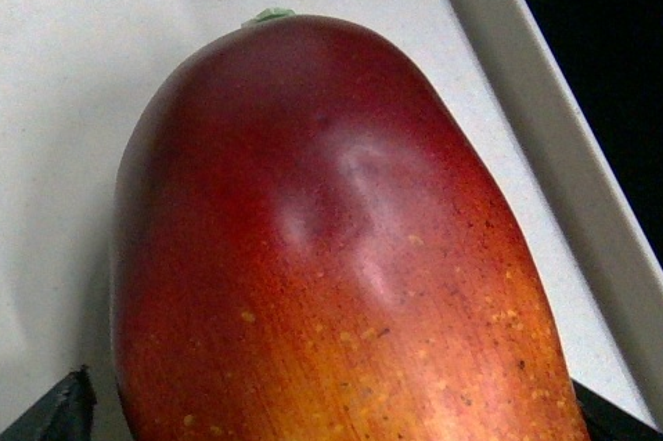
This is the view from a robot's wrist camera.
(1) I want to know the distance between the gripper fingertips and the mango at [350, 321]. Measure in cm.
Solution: 3.8
